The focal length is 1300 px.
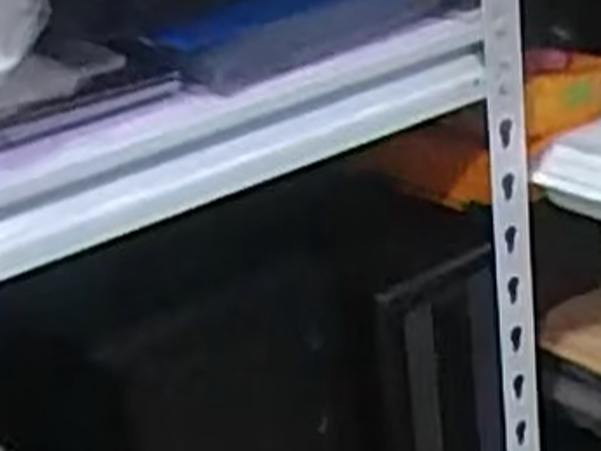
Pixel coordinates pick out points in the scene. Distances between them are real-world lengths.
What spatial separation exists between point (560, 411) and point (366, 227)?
22.8cm

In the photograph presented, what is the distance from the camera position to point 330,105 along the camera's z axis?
0.761 m

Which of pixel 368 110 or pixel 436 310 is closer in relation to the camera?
pixel 368 110

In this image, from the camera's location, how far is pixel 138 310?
79.4 centimetres

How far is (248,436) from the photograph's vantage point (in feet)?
2.905

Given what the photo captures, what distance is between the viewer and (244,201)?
2.445ft

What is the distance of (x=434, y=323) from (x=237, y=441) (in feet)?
0.508

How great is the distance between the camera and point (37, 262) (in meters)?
0.671

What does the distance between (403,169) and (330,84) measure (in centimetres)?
17.4

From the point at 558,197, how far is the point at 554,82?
0.109m

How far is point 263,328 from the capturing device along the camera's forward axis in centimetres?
83.7

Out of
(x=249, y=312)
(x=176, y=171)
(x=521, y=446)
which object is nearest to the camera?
(x=176, y=171)

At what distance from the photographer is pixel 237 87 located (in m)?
0.731

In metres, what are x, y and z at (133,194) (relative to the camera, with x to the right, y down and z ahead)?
(-0.089, -0.017, 0.694)

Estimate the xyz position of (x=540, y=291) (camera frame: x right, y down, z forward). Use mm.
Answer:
(193, 53, 1056)

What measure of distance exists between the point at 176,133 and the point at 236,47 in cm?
7.2

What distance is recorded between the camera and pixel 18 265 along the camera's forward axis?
0.664 meters

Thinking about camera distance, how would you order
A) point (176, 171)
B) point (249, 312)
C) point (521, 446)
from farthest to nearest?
point (521, 446)
point (249, 312)
point (176, 171)

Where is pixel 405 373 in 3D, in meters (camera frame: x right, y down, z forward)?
(0.071, 0.100, 0.892)

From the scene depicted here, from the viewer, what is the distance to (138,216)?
70.0 cm

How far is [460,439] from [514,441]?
0.047 metres

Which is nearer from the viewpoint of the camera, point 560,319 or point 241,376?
point 241,376
